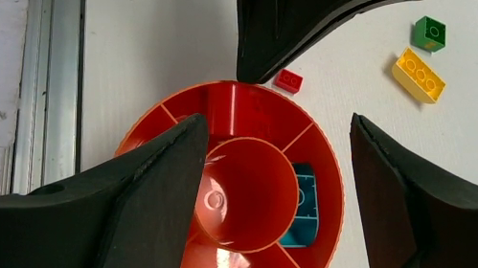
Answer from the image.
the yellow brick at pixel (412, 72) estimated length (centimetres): 6.2
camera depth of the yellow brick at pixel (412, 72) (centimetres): 42.4
